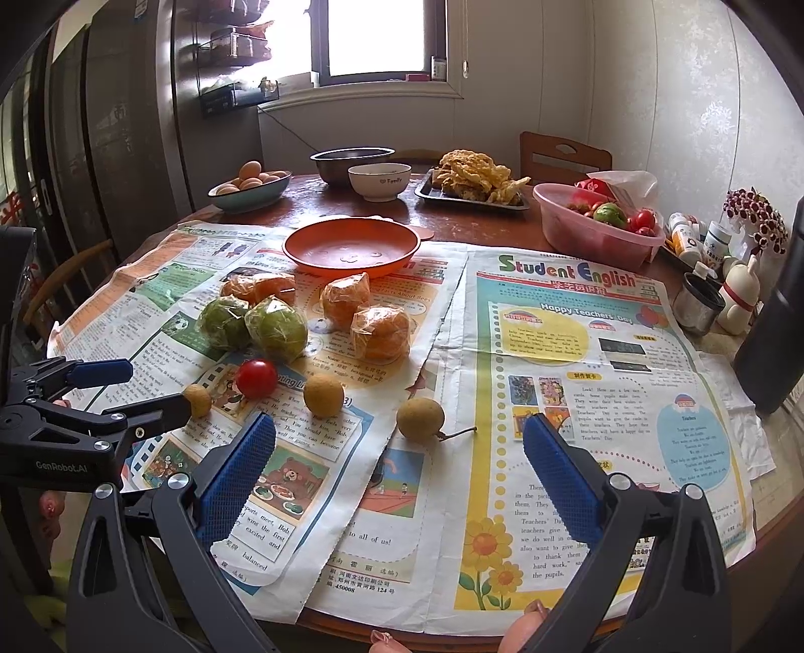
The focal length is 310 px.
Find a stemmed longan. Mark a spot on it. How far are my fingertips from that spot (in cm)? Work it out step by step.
Where the fingertips would meet: pixel (400, 416), depth ~ 12.9 cm
Stemmed longan: pixel (420, 420), depth ~ 16.5 cm
Ahead = object depth - fingertip depth = 16.5 - 12.9 = 3.6 cm
Right of the fingertips ~ 1.1 cm
Down from the fingertips ~ 1.2 cm
Straight-line distance = sqrt(ahead**2 + right**2 + down**2) = sqrt(3.6**2 + 1.1**2 + 1.2**2) = 4.0 cm
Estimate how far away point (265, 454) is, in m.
0.101
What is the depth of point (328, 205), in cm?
51.4
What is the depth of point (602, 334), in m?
0.244
